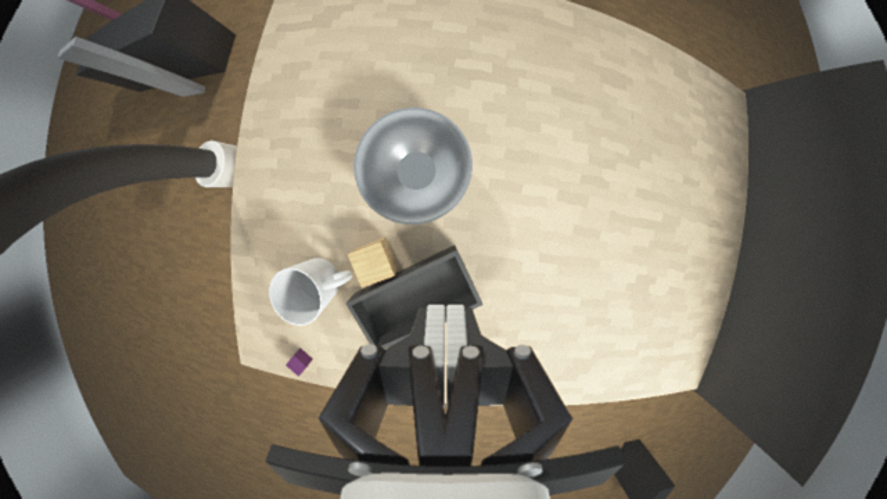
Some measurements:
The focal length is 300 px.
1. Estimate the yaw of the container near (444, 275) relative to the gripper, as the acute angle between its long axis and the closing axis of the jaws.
26 deg
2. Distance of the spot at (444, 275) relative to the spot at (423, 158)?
19.3 centimetres
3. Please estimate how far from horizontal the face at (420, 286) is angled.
0 deg
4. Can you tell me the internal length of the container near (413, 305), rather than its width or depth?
18.0 centimetres
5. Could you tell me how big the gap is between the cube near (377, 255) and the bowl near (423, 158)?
4.1 centimetres
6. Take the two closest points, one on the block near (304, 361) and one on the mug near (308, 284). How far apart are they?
11.2 centimetres
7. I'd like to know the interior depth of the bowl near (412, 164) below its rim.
8.4 centimetres
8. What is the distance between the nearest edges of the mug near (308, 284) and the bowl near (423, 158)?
10.7 centimetres
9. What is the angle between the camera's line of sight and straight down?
10 deg
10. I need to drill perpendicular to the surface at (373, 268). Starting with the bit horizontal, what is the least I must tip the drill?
90 deg
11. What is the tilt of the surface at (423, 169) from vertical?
90 deg
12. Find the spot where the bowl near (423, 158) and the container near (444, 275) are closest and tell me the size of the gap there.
5.7 centimetres
